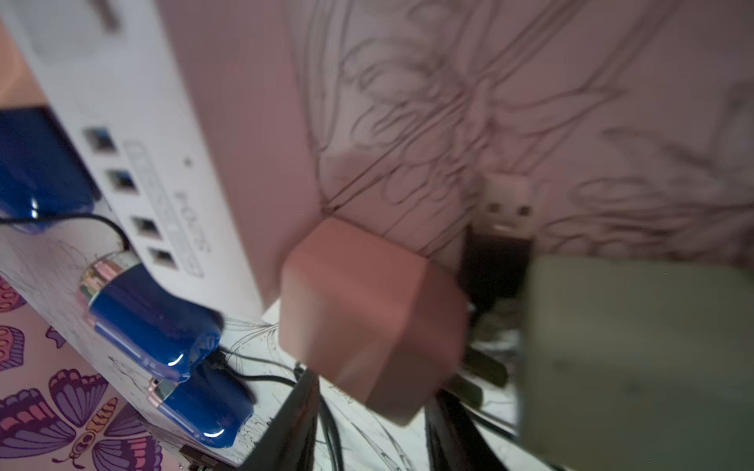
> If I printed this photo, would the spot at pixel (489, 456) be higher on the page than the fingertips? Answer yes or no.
No.
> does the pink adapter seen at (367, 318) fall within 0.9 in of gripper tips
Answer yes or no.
No.
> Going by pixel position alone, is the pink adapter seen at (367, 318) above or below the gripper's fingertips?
Above.
